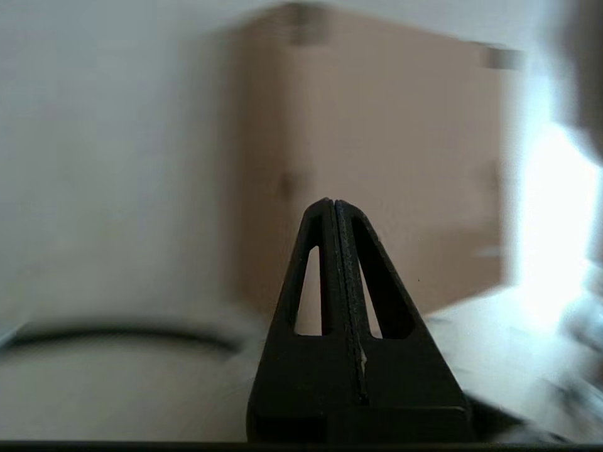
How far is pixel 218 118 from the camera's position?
44.4 cm

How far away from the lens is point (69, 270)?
38.8 cm

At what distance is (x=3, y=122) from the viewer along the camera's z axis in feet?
1.104

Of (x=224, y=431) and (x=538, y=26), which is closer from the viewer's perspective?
(x=224, y=431)

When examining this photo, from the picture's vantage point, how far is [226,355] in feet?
1.666

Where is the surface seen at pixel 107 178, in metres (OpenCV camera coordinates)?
(-0.189, -0.046, 0.393)

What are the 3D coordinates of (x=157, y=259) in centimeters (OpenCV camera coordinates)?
(-15.5, 3.6, 43.7)

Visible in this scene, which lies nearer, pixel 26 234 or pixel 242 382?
pixel 26 234

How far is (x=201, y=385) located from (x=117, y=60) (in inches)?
14.69

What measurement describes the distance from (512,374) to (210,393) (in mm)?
786

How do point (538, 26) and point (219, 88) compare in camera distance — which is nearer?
point (219, 88)

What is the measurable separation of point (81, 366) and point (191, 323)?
0.118 metres

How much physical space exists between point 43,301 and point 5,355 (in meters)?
0.057

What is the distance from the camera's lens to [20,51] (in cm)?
33.5

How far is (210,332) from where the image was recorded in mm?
488

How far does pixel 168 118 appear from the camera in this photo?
41.6 centimetres

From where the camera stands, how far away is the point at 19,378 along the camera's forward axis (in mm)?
377

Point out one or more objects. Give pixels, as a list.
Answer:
- shoebox (385,157)
